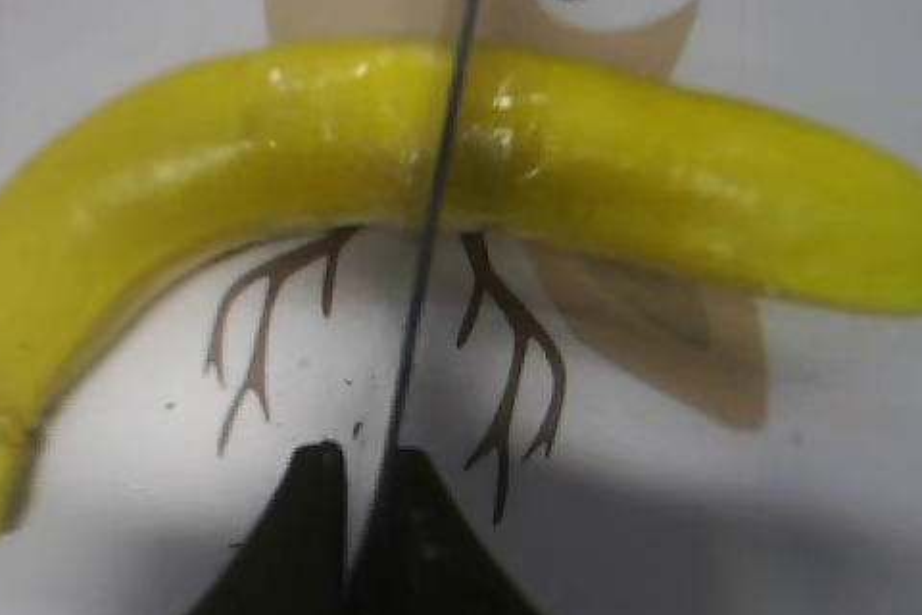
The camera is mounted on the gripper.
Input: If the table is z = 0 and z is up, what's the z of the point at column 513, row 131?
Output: It's 1.2 inches up.
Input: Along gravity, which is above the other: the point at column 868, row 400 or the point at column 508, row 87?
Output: The point at column 508, row 87 is higher.
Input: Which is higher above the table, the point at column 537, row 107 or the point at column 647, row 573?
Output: The point at column 537, row 107 is higher.
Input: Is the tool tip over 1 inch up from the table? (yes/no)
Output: Yes
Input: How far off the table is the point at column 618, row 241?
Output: Its height is 1.0 inches.
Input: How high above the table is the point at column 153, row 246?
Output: Its height is 1.2 inches.
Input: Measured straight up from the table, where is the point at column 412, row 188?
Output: It's 1.1 inches up.
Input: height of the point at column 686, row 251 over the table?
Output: Its height is 1.1 inches.
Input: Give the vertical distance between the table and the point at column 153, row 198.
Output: Its height is 1.3 inches.
